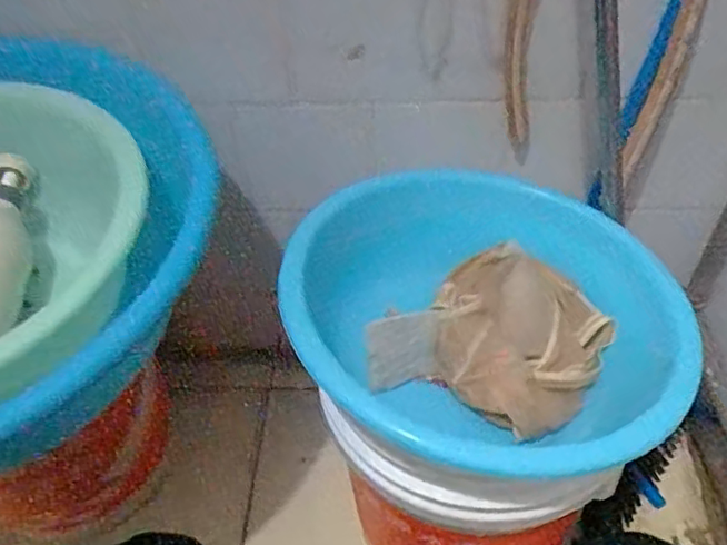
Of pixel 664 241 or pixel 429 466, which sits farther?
pixel 664 241

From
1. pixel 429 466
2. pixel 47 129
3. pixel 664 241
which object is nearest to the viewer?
pixel 429 466

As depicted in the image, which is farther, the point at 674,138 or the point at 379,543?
the point at 674,138

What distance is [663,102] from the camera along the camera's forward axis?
0.668 metres

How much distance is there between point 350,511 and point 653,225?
0.534 metres

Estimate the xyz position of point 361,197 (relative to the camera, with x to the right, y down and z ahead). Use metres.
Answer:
(-0.002, -0.072, 0.631)

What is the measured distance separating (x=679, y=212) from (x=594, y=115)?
0.215m

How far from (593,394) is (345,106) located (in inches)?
15.47

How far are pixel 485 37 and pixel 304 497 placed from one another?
0.599 meters

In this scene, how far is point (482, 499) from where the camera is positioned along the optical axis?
52.5 centimetres

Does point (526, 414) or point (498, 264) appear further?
point (498, 264)

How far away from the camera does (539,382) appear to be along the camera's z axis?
58.1cm

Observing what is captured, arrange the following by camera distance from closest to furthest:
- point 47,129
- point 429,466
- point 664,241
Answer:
1. point 429,466
2. point 47,129
3. point 664,241

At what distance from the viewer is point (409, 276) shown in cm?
64.4

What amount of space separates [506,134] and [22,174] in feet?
1.730

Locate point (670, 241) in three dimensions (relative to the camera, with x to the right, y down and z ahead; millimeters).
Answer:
(401, -40, 859)

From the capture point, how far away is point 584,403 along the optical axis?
58.9cm

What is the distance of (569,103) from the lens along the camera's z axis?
712 mm

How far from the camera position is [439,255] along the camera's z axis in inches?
26.40

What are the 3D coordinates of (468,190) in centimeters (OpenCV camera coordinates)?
(10.7, -8.3, 67.0)

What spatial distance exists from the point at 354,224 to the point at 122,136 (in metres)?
0.244

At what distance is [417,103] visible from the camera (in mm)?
746

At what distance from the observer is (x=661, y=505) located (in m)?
0.859
